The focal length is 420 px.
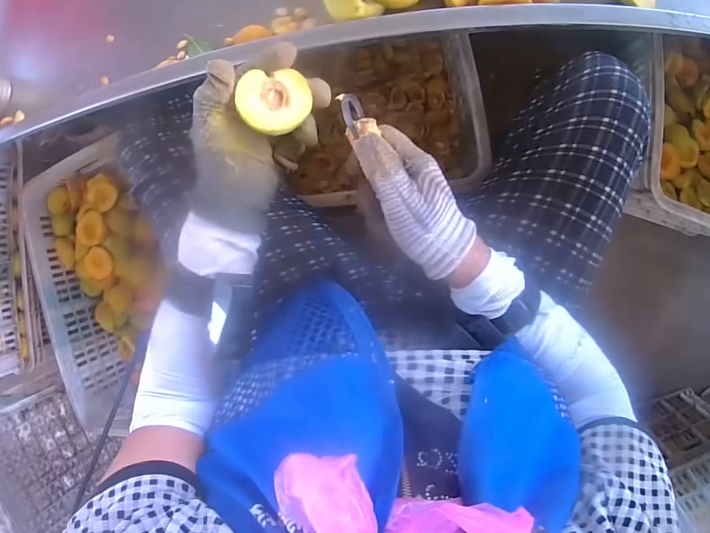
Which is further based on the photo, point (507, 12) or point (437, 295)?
point (437, 295)

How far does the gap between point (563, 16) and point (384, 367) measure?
1.161 feet

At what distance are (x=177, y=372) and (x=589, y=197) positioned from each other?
398 mm

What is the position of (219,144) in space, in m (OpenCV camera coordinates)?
(-0.099, -0.091, 0.288)

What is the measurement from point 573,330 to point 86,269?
0.804m

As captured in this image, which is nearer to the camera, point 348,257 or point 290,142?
point 290,142

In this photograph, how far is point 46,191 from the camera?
0.642 meters

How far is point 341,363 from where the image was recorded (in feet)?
0.884

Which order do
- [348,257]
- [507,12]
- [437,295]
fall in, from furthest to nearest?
[348,257]
[437,295]
[507,12]

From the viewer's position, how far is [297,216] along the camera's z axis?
0.457 meters

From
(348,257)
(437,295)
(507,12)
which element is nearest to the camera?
(507,12)

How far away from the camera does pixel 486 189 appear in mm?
400

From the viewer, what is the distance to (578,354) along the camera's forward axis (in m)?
0.315

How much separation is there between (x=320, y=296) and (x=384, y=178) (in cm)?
9.9

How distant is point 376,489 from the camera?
0.637 ft

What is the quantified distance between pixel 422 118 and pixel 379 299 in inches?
15.09

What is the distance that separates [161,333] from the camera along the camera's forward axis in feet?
1.098

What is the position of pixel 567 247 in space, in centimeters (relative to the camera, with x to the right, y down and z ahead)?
(20.1, -1.3, 35.5)

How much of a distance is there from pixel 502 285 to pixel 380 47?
51.0cm

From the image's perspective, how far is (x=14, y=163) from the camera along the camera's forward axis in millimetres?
614

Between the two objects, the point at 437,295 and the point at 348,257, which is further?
the point at 348,257

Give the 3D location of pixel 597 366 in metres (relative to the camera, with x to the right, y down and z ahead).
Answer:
(0.219, 0.092, 0.317)

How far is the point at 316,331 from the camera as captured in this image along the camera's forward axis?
287 millimetres
